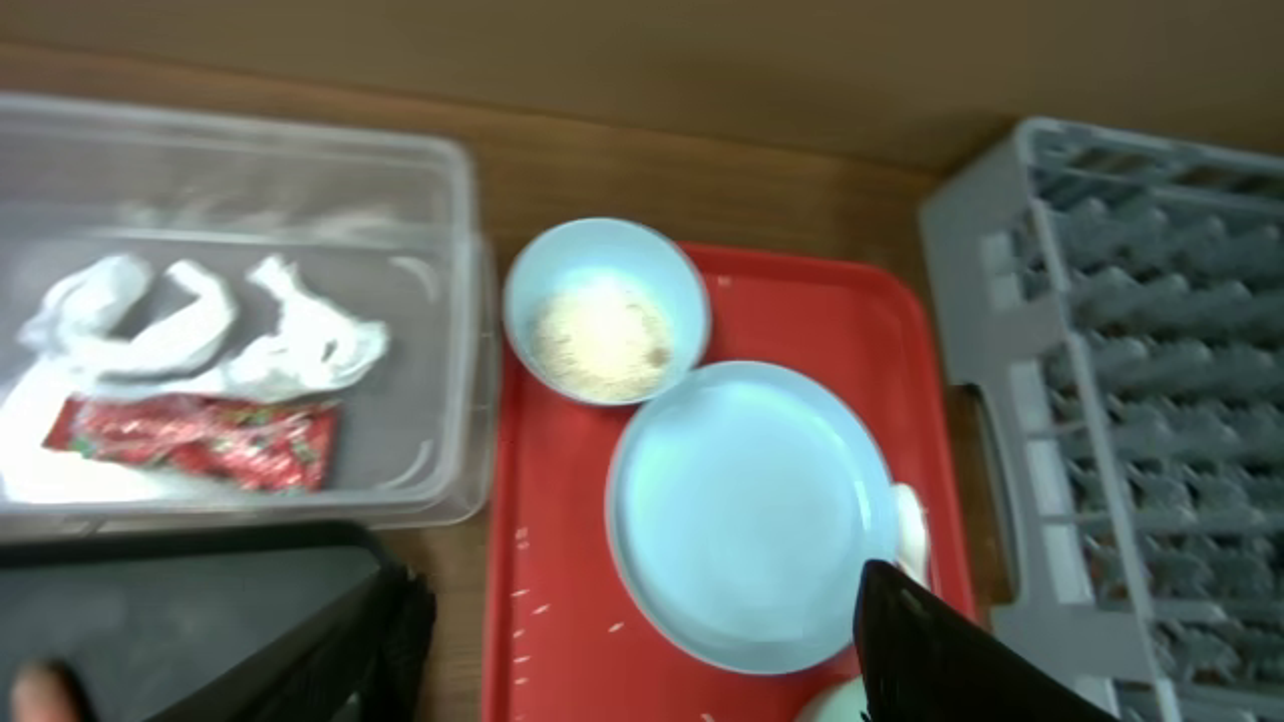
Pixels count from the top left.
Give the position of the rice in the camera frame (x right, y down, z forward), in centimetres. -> -2.4, -1.6, 41.6
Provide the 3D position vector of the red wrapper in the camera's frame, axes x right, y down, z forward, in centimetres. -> -20.8, 4.3, 34.7
